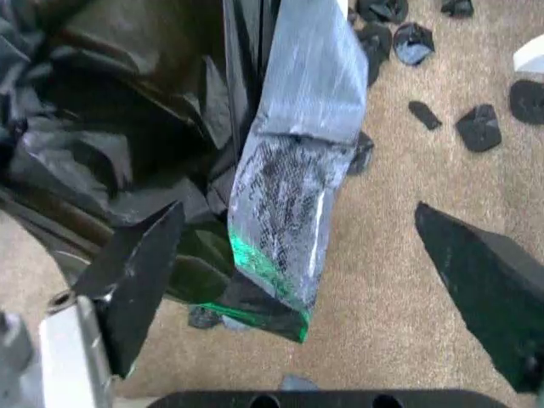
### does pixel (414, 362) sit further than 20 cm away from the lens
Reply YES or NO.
YES

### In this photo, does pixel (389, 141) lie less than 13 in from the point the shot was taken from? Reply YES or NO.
NO

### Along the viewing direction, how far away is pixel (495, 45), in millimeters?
465 mm

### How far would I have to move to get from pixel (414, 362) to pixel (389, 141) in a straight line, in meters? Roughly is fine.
0.25 m

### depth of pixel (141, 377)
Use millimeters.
409 mm

